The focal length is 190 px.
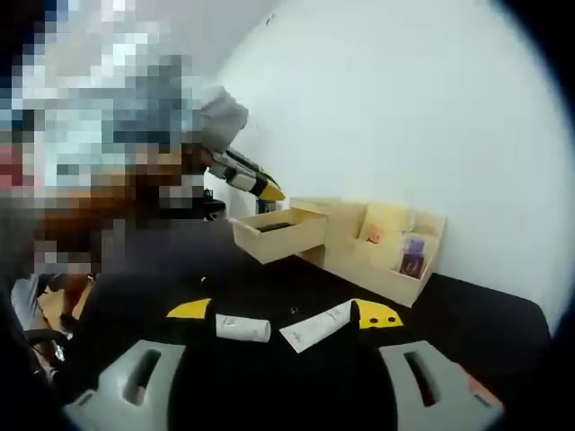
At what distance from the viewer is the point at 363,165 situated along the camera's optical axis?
524 millimetres

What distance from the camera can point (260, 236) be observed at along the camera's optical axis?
30.1 centimetres

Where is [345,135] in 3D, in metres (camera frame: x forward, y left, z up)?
(0.563, -0.195, 0.264)

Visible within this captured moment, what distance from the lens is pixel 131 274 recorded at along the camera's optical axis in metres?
0.277

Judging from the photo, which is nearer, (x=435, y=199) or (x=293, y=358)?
(x=293, y=358)

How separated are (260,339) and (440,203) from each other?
0.469 metres

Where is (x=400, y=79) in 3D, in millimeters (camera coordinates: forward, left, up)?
(369, -332, 396)

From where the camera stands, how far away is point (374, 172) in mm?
497

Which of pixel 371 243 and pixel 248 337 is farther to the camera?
pixel 371 243

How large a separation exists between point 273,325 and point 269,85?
1128 millimetres

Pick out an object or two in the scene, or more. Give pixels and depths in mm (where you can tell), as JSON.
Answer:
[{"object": "black table", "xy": [467, 314]}, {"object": "pale wooden organizer", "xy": [382, 247], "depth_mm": 362}]

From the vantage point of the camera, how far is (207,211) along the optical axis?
4.759ft

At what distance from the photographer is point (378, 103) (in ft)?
1.468

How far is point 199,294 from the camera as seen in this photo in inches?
10.64

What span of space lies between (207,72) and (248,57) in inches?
47.08

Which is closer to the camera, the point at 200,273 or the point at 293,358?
the point at 293,358

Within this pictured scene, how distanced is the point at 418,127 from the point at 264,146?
0.772 meters

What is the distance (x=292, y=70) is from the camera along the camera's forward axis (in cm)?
74.3
